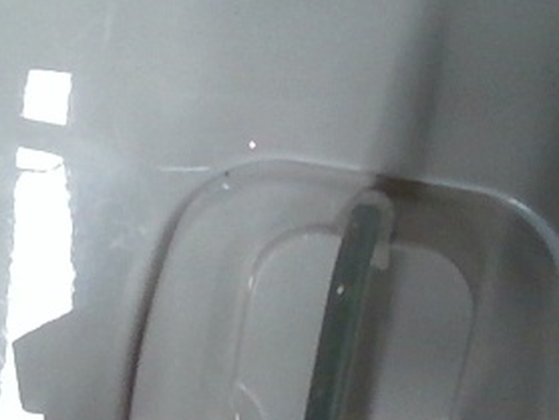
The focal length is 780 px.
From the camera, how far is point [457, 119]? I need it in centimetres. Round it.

Estimated at 17 centimetres.

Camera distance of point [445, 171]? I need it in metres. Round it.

Around 0.17 metres.

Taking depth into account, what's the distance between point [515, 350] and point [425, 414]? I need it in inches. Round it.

The distance is about 1 inch.

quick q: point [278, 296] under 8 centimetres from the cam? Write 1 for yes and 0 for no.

0

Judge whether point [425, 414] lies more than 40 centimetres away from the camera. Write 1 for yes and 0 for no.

0

